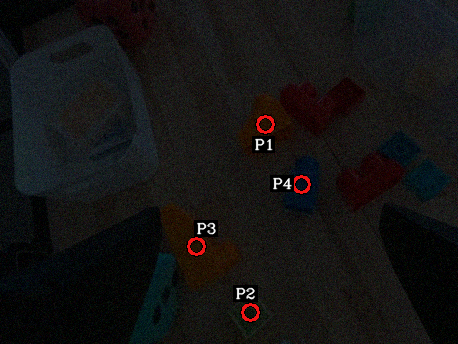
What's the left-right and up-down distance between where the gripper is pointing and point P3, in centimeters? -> 7 centimeters to the left and 13 centimeters down
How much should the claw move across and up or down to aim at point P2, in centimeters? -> 1 centimeter to the left and 18 centimeters down
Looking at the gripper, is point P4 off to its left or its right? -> right
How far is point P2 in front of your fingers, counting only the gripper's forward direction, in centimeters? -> 14 centimeters
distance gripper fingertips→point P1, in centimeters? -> 26 centimeters
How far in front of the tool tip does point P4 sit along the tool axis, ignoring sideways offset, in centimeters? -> 21 centimeters
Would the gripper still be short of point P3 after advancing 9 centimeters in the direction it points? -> yes
